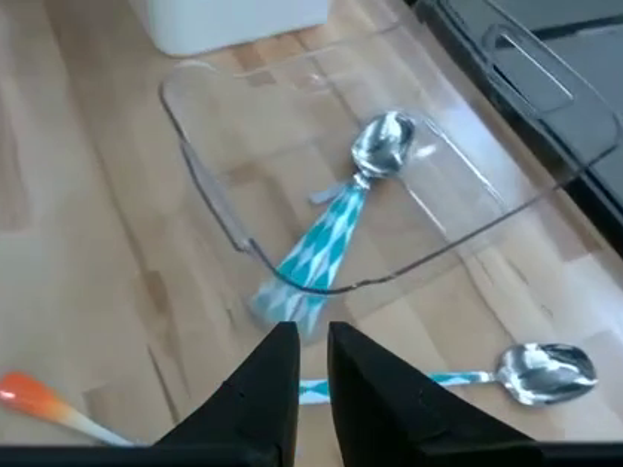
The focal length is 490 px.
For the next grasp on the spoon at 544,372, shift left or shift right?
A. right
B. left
A

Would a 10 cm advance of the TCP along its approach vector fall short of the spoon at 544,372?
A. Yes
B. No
A

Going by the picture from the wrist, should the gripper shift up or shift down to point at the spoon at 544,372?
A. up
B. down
B

